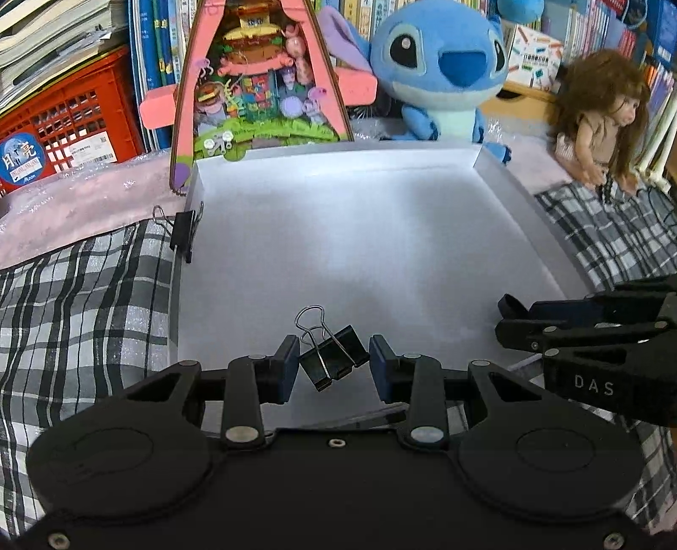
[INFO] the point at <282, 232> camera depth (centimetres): 23.7
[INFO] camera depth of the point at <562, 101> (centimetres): 34.9
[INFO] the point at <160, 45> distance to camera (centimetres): 23.1
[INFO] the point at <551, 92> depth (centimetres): 37.1
